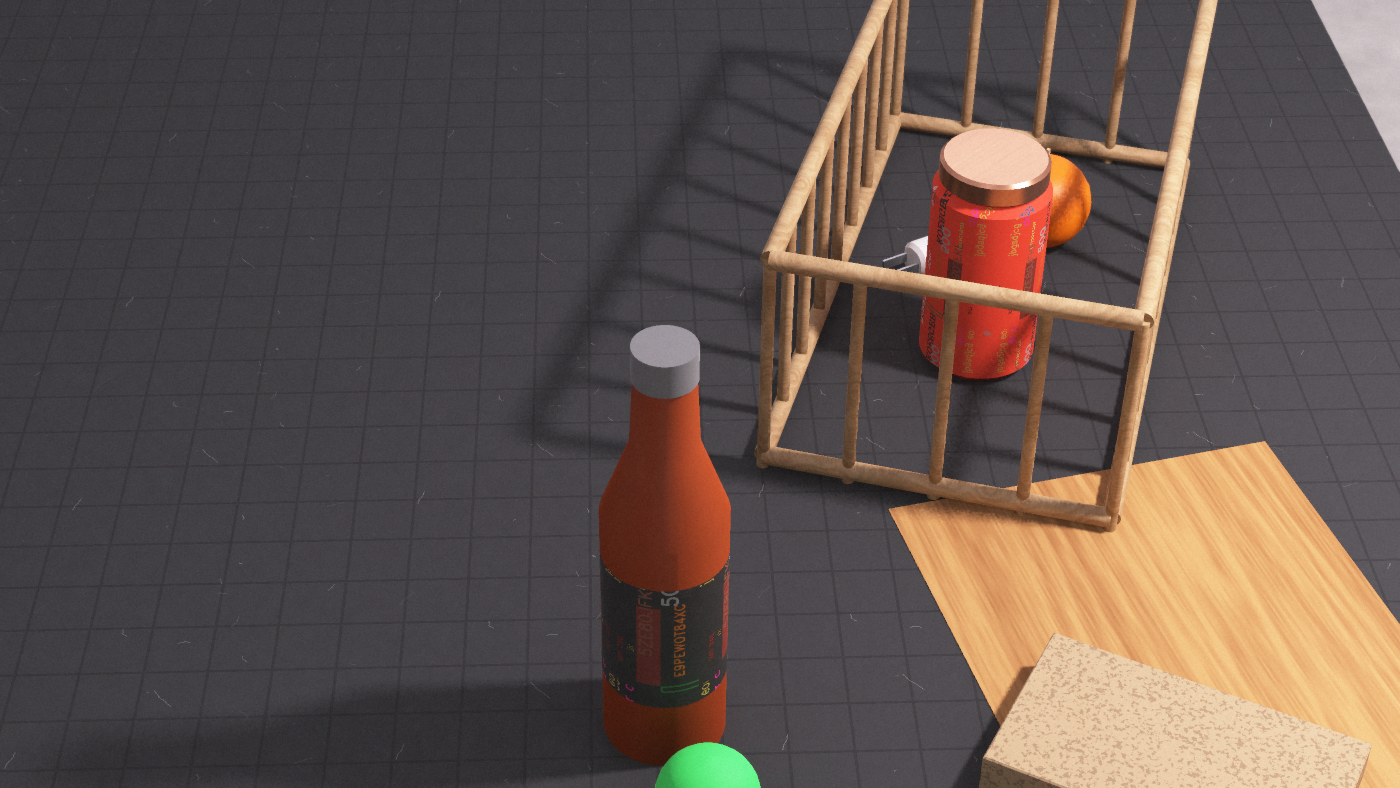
| lens-to-bottle at (664, 563) distance | 101 cm. |
| camera depth of the jar at (987, 246) | 127 cm. |
| viewer distance to the spot at pixel (1139, 674) | 111 cm. |
